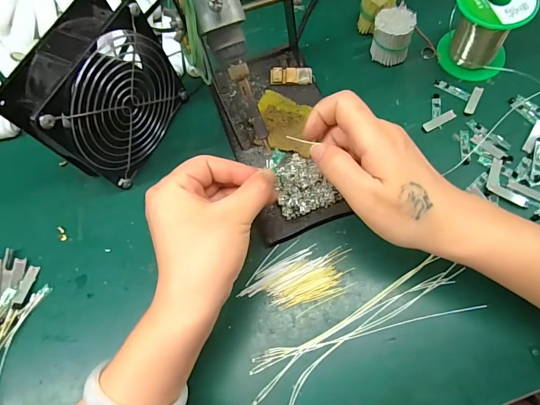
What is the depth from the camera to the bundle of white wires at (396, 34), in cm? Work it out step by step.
Edge pixels: (402, 2), (383, 65)
Actual size across the line of sight: about 6.6 cm
Size in the image = sqrt((402 - 383)^2 + (65 - 2)^2) = 66 px
Focal length: about 360 px
Distance from the camera = focal length * actual size / size in the image = 360 * 6.6 / 66 = 36.0 cm
